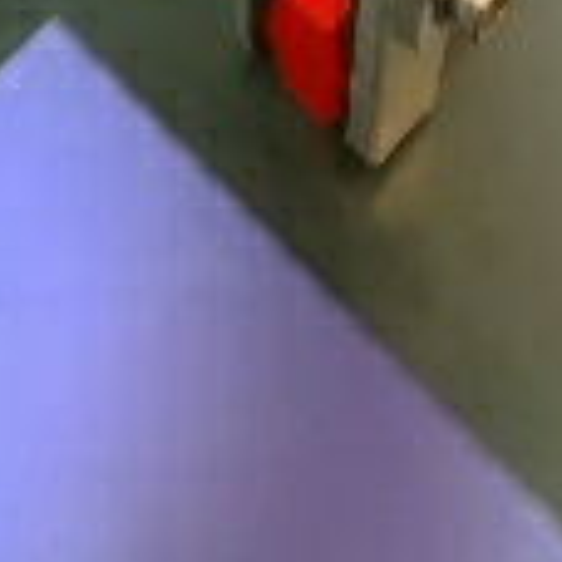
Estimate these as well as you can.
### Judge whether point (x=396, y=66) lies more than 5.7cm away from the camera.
Yes.

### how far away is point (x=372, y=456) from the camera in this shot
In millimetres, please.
67mm.

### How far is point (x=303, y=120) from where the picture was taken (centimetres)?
15.0cm.

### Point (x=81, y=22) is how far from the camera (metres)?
0.162m.

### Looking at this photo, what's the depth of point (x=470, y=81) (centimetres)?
15.2cm.

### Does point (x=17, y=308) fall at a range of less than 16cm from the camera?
Yes.

